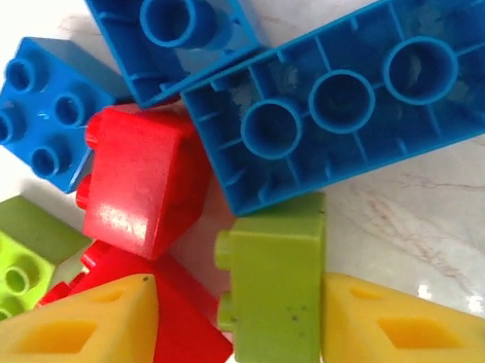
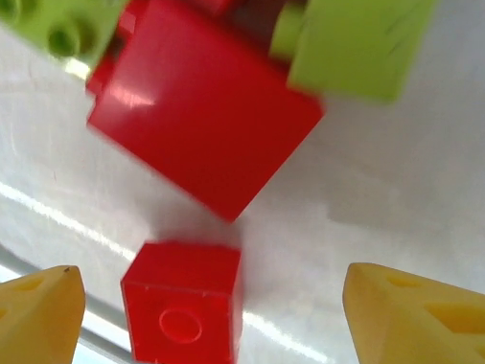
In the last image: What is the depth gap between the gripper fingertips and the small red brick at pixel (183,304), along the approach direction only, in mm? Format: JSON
{"value_mm": 6}
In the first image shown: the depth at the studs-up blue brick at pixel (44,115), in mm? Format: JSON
{"value_mm": 110}
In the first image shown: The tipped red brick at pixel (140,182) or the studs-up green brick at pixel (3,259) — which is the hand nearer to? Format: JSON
{"value": "tipped red brick"}
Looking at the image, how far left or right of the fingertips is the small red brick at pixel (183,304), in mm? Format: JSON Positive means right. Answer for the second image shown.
{"right_mm": -8}
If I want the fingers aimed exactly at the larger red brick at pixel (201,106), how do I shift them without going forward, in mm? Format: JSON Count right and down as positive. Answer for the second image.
{"right_mm": -2, "down_mm": -46}
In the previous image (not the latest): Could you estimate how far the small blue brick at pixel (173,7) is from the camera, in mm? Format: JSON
{"value_mm": 101}
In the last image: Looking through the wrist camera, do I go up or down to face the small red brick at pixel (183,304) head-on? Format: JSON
{"value": "down"}
